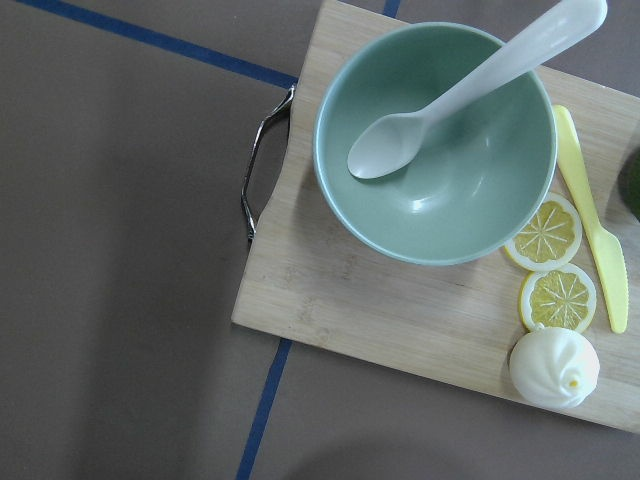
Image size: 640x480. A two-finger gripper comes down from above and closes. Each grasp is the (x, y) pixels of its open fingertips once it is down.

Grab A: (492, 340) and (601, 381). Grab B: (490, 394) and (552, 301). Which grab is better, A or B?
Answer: A

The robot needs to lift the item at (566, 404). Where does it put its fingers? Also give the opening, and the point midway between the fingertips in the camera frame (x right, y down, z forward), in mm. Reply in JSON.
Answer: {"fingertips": [[516, 409], [575, 315]], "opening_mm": 80, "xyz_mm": [162, 90, 333]}

